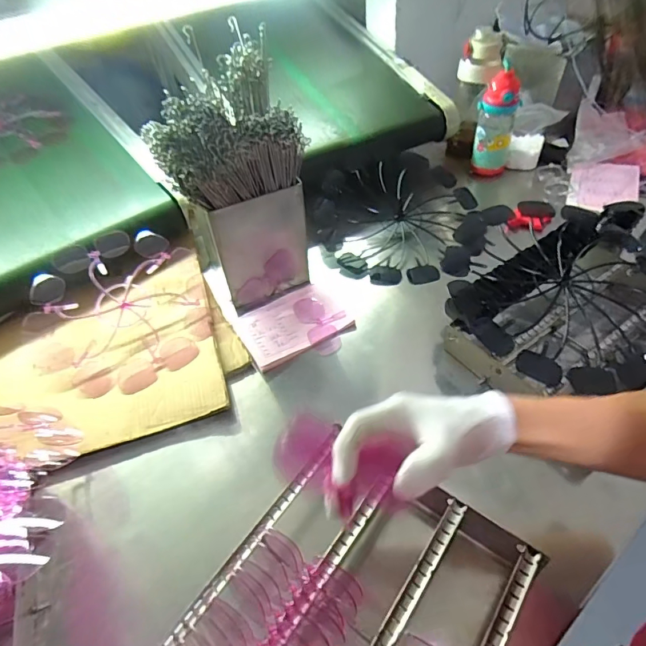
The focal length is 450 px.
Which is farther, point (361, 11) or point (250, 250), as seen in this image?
point (361, 11)

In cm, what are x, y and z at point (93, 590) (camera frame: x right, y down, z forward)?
(-25.8, 30.1, 50.3)

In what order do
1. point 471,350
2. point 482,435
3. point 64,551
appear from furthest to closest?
point 471,350 > point 64,551 > point 482,435

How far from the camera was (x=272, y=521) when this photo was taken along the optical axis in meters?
0.472

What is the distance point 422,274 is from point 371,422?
1.658 feet

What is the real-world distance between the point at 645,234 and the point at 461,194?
0.355 m

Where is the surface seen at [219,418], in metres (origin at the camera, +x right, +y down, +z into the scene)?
(-0.145, 0.135, 0.629)

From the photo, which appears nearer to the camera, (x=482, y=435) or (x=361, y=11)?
(x=482, y=435)

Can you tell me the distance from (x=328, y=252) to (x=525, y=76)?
63.4 cm

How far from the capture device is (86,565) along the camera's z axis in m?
0.520

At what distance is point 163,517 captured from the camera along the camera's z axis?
0.559m

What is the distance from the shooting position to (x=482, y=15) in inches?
50.45

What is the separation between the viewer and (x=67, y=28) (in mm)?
961

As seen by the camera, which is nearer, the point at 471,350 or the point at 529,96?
the point at 471,350

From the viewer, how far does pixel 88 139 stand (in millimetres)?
872

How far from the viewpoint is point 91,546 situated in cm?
53.3

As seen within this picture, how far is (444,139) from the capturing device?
1032 mm

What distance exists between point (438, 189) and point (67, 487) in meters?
0.838

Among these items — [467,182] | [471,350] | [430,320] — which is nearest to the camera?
[471,350]

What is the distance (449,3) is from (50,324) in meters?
1.251

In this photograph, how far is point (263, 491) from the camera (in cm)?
57.8

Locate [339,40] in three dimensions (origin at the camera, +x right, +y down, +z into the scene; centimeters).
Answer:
(4.0, -67.8, 107.2)

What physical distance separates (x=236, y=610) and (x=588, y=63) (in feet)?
4.254
